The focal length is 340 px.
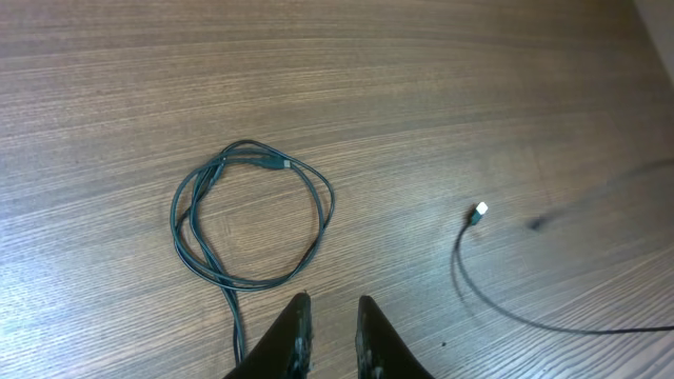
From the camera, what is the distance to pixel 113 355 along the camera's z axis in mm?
270

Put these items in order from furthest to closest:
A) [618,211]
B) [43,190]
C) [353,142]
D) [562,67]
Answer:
[562,67]
[618,211]
[353,142]
[43,190]

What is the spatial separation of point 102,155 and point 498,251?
0.449 meters

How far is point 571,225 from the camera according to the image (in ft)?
1.619

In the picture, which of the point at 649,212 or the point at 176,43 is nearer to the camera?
the point at 176,43

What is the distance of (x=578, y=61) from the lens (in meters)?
0.601

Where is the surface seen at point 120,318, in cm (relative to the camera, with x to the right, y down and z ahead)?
(-17.8, 10.6, 27.8)

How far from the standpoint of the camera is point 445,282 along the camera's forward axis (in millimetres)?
396

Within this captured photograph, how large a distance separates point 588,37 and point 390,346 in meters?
0.796

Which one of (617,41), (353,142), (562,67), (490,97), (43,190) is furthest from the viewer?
(617,41)

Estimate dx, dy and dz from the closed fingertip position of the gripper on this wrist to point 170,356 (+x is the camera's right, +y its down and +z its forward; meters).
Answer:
(-0.140, 0.106, 0.189)

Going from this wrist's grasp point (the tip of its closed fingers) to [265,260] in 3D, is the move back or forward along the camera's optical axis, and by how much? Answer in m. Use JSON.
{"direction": "forward", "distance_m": 0.235}

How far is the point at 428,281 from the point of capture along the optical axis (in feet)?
1.271

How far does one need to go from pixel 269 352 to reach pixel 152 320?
0.278m

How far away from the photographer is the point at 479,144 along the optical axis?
1.529 ft

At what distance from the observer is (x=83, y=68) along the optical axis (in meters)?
0.313

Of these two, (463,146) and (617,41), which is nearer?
(463,146)

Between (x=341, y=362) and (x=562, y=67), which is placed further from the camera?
(x=562, y=67)

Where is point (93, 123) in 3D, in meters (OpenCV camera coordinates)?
(-0.221, -0.060, 0.305)

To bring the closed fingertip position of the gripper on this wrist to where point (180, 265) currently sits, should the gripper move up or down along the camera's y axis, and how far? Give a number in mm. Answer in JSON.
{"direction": "down", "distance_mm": 34}

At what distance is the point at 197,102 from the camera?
1.125 feet

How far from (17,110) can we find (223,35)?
198 mm

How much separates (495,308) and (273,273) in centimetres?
27.4

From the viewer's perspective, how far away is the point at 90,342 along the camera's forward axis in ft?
0.877

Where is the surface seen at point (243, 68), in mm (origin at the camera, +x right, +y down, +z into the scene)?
(-102, -132, 369)

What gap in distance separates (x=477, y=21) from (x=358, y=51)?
0.231m

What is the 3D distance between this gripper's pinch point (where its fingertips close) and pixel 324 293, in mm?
257
